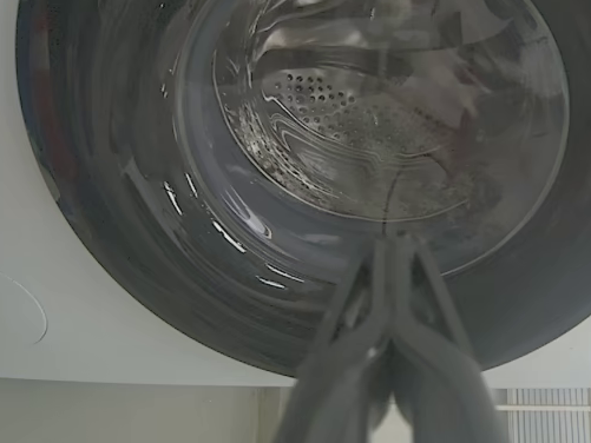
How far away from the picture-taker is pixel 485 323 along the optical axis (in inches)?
19.43

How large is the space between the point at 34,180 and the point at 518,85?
0.41 metres

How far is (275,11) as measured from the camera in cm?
45.6

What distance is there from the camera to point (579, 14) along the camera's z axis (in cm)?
35.5

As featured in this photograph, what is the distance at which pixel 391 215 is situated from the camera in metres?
0.53

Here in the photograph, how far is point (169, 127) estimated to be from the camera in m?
0.47

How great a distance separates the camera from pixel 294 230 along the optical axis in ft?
1.83

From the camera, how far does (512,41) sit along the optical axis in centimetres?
40.9

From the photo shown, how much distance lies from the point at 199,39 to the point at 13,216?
0.25m

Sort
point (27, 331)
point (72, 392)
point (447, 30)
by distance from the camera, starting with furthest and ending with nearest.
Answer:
point (72, 392)
point (27, 331)
point (447, 30)

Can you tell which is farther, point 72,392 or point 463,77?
point 72,392

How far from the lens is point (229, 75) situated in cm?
49.4

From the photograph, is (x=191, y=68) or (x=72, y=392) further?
(x=72, y=392)

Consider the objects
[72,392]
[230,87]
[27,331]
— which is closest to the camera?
[230,87]

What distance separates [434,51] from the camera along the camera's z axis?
442mm

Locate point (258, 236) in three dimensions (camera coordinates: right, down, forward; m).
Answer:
(-0.032, 0.013, 0.538)

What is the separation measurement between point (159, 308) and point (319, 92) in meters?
0.23

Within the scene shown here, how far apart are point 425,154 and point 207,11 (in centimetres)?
20.6

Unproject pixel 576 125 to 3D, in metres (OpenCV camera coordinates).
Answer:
(0.207, -0.072, 0.402)

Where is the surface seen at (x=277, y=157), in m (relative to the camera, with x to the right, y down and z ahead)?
(-0.015, -0.057, 0.532)

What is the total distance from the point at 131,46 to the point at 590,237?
1.207 ft

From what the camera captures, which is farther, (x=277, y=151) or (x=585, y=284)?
(x=277, y=151)

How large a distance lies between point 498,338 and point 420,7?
0.946 feet
